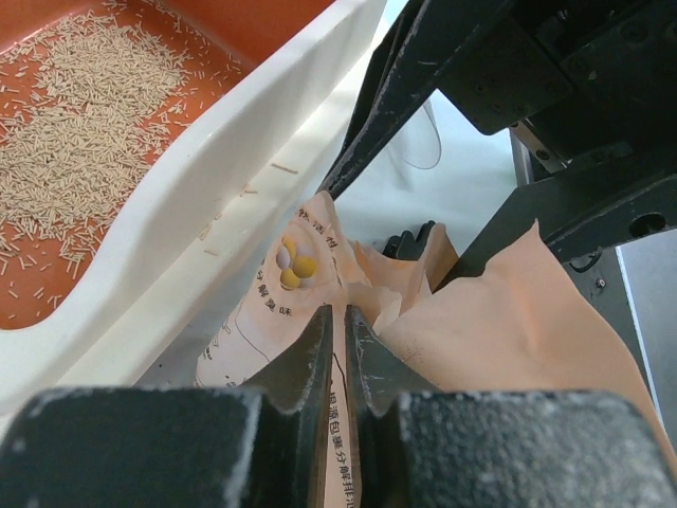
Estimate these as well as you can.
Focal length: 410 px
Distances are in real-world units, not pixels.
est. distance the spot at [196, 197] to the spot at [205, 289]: 4.7 cm
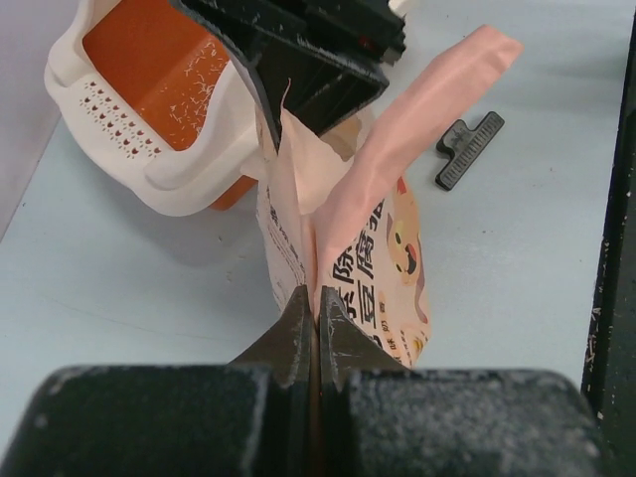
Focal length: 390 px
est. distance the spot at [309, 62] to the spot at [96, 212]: 43.7 cm
